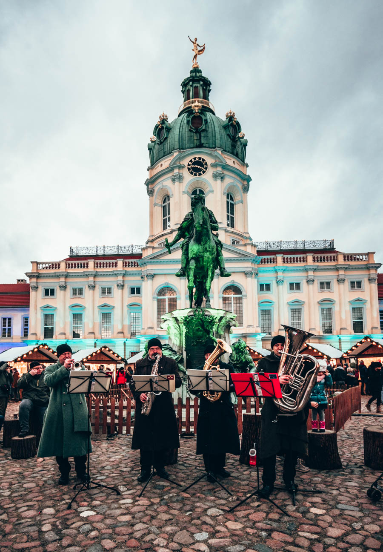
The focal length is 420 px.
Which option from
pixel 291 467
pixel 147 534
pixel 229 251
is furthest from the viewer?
pixel 229 251

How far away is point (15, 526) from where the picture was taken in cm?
471

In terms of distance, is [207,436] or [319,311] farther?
[319,311]

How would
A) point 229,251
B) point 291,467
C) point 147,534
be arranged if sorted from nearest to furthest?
1. point 147,534
2. point 291,467
3. point 229,251

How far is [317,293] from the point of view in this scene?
4031 centimetres

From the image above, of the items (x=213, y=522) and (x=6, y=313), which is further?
(x=6, y=313)

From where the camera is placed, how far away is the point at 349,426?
38.0 feet

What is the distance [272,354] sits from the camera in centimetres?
579

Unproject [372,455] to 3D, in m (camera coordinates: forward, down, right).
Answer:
(6.87, 2.93, 2.96)

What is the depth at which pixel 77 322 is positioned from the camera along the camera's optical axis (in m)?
41.1

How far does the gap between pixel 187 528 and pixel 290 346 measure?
2394 mm

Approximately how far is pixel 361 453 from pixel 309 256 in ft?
111

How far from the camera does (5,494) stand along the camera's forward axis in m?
5.84

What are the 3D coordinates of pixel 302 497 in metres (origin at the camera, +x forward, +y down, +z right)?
(5.47, 2.88, 1.44)

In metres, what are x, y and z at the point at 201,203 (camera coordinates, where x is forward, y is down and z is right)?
(12.60, -2.17, 0.30)

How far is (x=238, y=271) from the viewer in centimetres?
3878

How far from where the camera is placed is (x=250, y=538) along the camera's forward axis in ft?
14.1

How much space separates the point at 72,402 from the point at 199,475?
2.22 m

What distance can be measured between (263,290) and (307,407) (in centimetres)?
3519

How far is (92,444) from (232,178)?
3775 cm

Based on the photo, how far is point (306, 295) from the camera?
40.2 meters

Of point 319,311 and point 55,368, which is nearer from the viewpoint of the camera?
point 55,368

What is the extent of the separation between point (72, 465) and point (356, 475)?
4.68 metres
